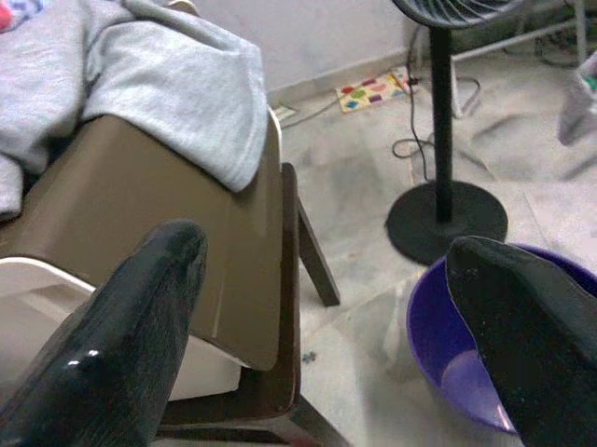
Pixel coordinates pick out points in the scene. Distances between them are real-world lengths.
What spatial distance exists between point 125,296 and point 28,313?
181mm

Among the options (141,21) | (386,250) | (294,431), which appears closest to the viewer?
(141,21)

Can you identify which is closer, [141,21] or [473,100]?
[141,21]

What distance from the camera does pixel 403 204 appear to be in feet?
3.373

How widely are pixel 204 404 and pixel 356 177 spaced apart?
34.96 inches

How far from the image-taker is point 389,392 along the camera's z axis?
767 millimetres

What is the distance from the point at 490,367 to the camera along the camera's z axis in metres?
0.083

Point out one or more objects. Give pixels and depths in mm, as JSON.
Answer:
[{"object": "brown chair", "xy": [233, 270], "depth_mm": 288}]

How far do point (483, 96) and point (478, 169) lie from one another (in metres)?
0.358

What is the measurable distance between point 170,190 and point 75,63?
0.347ft

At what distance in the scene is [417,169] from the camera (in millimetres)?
1132

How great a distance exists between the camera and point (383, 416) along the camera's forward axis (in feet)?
2.433

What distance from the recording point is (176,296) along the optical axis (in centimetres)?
7.9

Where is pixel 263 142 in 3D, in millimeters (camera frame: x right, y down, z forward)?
(-33, -73, 341)

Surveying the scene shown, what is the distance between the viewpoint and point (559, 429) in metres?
0.063

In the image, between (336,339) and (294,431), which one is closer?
(294,431)

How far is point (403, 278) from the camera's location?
91.5 cm

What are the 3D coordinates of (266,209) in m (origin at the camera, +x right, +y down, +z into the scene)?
(-0.033, -0.014, 0.373)
